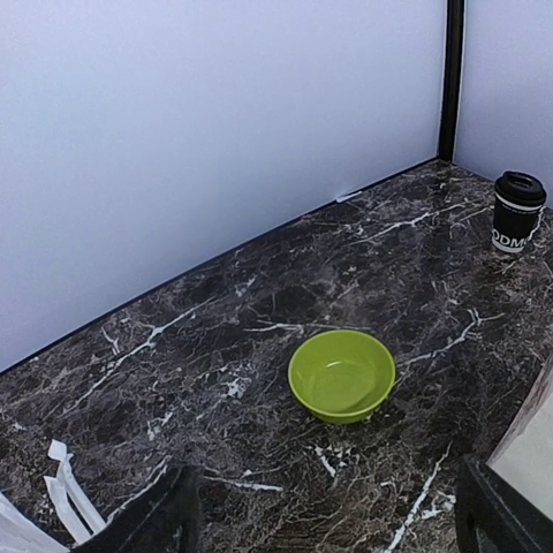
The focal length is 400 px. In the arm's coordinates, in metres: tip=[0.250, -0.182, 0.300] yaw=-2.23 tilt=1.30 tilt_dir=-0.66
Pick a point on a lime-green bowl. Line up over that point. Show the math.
Lime-green bowl: pixel (342, 369)
Going straight down, the gripper lands: below the image
Error right in the image: about 0.014 m
Error up in the image: about 0.243 m
Image right, in the arm's axes = (cos(yaw), sin(yaw)) = (cos(-2.23), sin(-2.23)) = (-0.612, -0.790)
Image up, in the arm's axes = (-sin(yaw), cos(yaw)) = (0.790, -0.612)
Move = error right * image right + error up * image up = 0.014 * (-0.612, -0.790) + 0.243 * (0.790, -0.612) = (0.183, -0.160) m
Goal = tip + move = (0.250, -0.182) + (0.183, -0.160) = (0.433, -0.342) m
Distance to move = sqrt(0.183^2 + (-0.160)^2) = 0.243 m
Lined up before the move (within 0.02 m)? 0.243 >= 0.02, so no
